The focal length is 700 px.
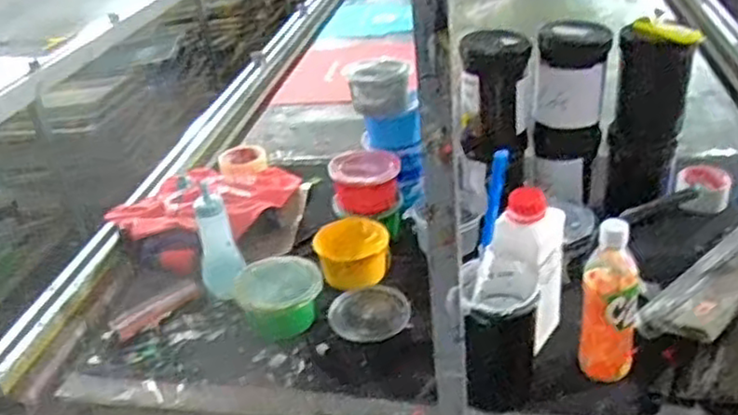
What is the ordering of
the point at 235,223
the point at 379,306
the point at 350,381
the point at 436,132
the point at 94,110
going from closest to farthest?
the point at 436,132, the point at 350,381, the point at 379,306, the point at 235,223, the point at 94,110

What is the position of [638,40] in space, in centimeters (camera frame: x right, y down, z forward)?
(38.7, -24.0, 100.1)

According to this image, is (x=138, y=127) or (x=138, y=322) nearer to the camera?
(x=138, y=322)

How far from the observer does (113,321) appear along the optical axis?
3.256 feet

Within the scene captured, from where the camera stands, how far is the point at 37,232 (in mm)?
2197

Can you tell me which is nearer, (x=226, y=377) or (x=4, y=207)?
(x=226, y=377)

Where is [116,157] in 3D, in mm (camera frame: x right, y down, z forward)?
(-845, -167, 2336)

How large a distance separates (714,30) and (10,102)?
174.3cm

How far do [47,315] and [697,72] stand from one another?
135.2cm

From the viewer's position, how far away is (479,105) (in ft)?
3.391

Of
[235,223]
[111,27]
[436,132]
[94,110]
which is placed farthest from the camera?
[94,110]

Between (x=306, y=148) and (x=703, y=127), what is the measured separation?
816mm

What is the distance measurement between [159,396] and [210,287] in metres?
0.194

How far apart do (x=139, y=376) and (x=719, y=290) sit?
766 mm

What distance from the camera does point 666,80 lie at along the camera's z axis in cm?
103.5

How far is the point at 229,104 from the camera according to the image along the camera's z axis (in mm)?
1611

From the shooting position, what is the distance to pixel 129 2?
2230mm

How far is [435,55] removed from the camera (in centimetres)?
54.0

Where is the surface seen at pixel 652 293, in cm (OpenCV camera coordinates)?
(38.8, 11.8, 95.2)

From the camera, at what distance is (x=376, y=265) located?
3.339ft

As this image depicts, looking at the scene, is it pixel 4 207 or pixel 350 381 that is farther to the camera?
pixel 4 207

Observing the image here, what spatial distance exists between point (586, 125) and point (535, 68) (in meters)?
0.122

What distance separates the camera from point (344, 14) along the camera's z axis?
2.206m
